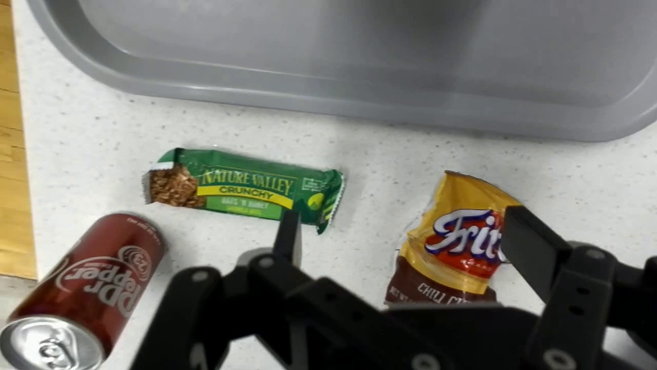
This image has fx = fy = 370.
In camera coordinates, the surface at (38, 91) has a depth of 25 cm.
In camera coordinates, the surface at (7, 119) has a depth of 111 cm.
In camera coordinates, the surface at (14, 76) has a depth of 105 cm.
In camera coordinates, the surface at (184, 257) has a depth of 31 cm.
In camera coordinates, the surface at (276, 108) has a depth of 24 cm.
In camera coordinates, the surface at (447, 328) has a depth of 9 cm.
